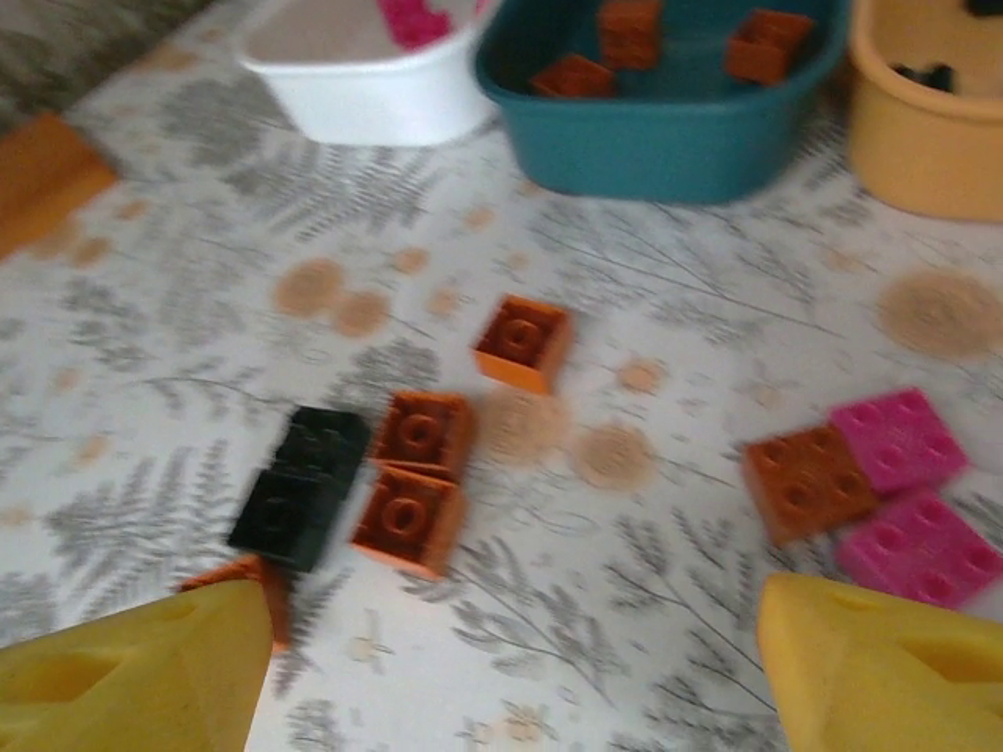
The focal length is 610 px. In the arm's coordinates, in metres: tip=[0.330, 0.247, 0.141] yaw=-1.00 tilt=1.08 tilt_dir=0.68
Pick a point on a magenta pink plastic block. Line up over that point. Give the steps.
Magenta pink plastic block: at (914, 552)
Spot straight below the gripper: (594, 713)
Error right in the image ≈ 0.100 m
Error up in the image ≈ 0.034 m
Image right, in the arm's axes = (cos(yaw), sin(yaw)) = (cos(-1.00), sin(-1.00)) = (0.540, -0.841)
Image up, in the arm's axes = (-sin(yaw), cos(yaw)) = (0.841, 0.540)
Move = error right × image right + error up × image up = 0.100 × (0.540, -0.841) + 0.034 × (0.841, 0.540) = (0.083, -0.066) m
New position = tip + move = (0.330, 0.247) + (0.083, -0.066) = (0.413, 0.181) m
Distance to move = √(0.083² + (-0.066)²) = 0.106 m
Lined up already (within 0.02 m)? 0.106 ≥ 0.02, so no
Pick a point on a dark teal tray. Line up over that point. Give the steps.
Dark teal tray: at (691, 133)
Spot straight below the gripper: (594, 713)
Error right in the image ≈ 0.067 m
Error up in the image ≈ 0.201 m
Image right, in the arm's axes = (cos(yaw), sin(yaw)) = (cos(-1.00), sin(-1.00)) = (0.540, -0.841)
Image up, in the arm's axes = (-sin(yaw), cos(yaw)) = (0.841, 0.540)
Move = error right × image right + error up × image up = 0.067 × (0.540, -0.841) + 0.201 × (0.841, 0.540) = (0.205, 0.052) m
New position = tip + move = (0.330, 0.247) + (0.205, 0.052) = (0.535, 0.299) m
Distance to move = √(0.205² + 0.052²) = 0.211 m
Lined up already (within 0.02 m)? 0.211 ≥ 0.02, so no
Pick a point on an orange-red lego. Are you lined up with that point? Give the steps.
Orange-red lego: at (806, 481)
Spot straight below the gripper: (594, 713)
Error right in the image ≈ 0.077 m
Error up in the image ≈ 0.060 m
Image right, in the arm's axes = (cos(yaw), sin(yaw)) = (cos(-1.00), sin(-1.00)) = (0.540, -0.841)
Image up, in the arm's axes = (-sin(yaw), cos(yaw)) = (0.841, 0.540)
Move = error right × image right + error up × image up = 0.077 × (0.540, -0.841) + 0.060 × (0.841, 0.540) = (0.092, -0.032) m
New position = tip + move = (0.330, 0.247) + (0.092, -0.032) = (0.422, 0.215) m
Distance to move = √(0.092² + (-0.032)²) = 0.097 m
Lined up (within 0.02 m)? 0.097 ≥ 0.02, so no
